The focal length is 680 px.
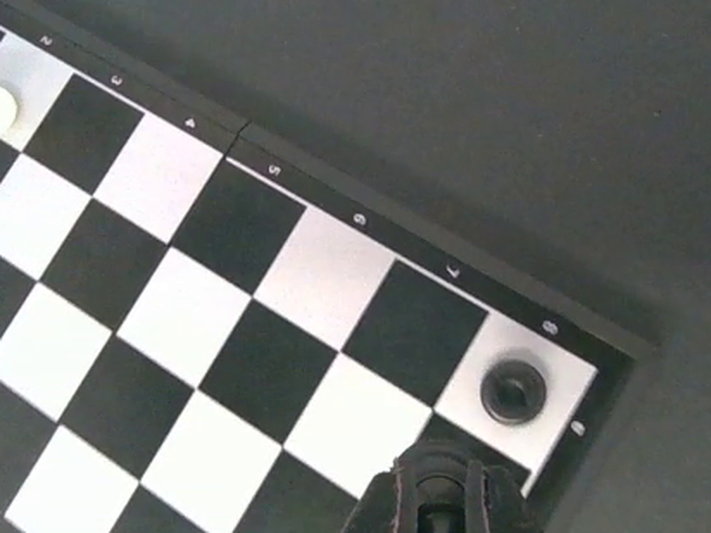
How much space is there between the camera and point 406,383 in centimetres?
18.9

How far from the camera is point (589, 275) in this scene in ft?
0.646

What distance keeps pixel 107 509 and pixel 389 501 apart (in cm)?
15.3

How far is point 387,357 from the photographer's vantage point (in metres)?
0.192

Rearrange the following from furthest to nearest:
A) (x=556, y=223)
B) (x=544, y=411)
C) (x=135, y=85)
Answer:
(x=135, y=85)
(x=556, y=223)
(x=544, y=411)

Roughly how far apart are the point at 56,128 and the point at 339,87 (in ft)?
0.308

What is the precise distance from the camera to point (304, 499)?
19.0 cm

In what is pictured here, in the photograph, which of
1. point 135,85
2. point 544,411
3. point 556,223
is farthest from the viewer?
point 135,85

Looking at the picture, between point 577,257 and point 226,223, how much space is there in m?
0.107

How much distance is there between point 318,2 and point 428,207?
0.083m

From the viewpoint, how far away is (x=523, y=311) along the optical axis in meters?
0.185

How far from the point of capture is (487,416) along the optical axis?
183mm

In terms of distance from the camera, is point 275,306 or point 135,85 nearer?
point 275,306

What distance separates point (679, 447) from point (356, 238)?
0.362 feet

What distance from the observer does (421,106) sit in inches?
8.60

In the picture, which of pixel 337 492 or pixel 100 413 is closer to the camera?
pixel 337 492

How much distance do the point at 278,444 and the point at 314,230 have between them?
63mm

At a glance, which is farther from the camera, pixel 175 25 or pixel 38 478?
pixel 175 25

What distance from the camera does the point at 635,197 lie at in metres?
0.198

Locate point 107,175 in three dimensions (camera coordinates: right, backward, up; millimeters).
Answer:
(-79, -223, 29)

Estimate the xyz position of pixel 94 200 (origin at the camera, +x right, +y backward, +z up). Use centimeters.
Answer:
(-8.3, -22.3, 2.1)

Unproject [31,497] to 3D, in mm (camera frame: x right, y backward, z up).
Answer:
(-96, -209, -69)

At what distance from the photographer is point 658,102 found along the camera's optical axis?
0.659 feet
